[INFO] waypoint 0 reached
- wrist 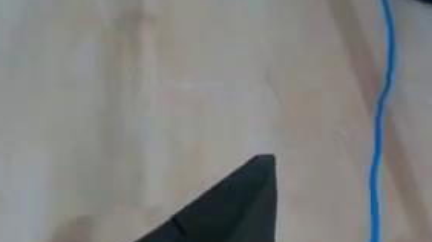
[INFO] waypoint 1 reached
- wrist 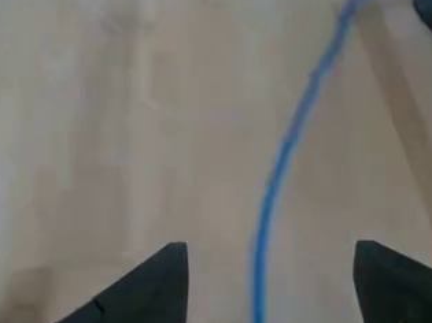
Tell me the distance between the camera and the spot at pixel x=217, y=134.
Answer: 15.4 cm
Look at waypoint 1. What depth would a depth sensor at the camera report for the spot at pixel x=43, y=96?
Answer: 16.1 cm
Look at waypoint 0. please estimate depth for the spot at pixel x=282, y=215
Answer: 18.9 cm
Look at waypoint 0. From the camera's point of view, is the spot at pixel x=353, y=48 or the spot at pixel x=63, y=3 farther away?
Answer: the spot at pixel x=63, y=3
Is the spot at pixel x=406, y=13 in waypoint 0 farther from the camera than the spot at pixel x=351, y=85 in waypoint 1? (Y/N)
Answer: Y
